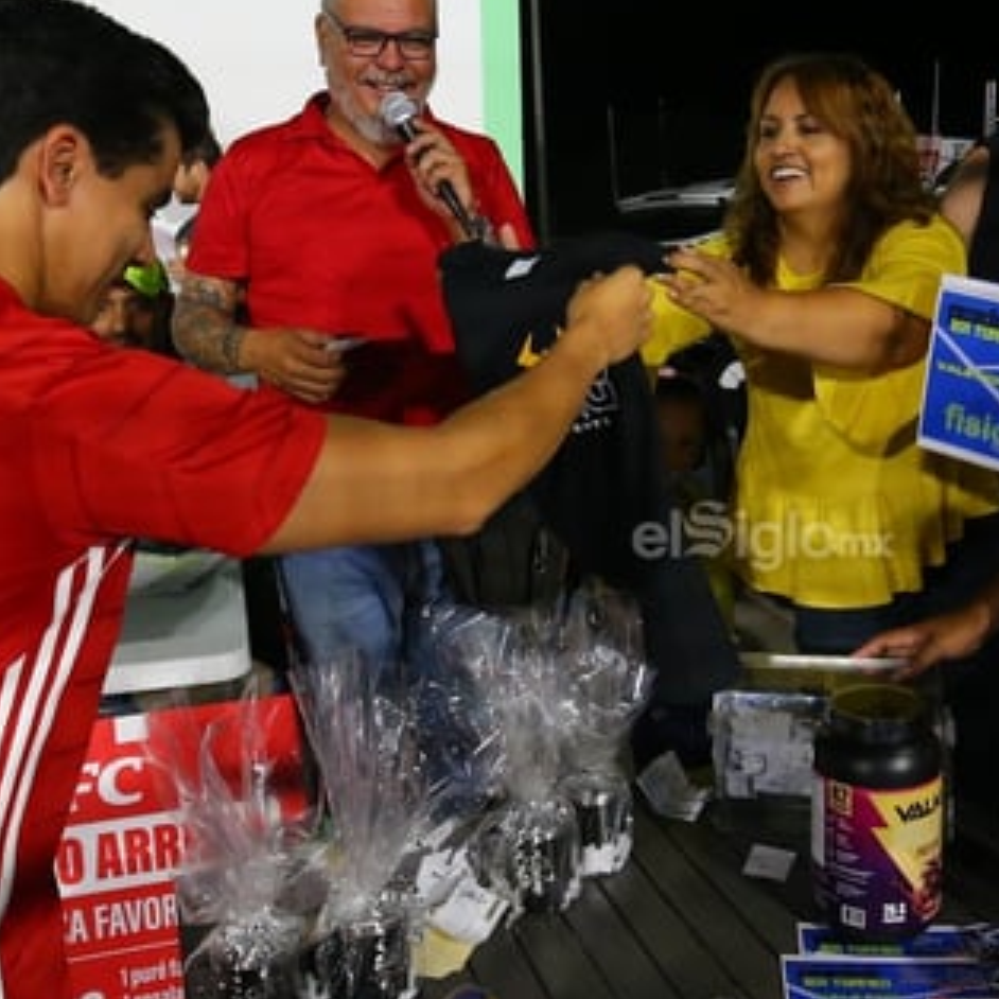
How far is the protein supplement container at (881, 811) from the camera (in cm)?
141.7
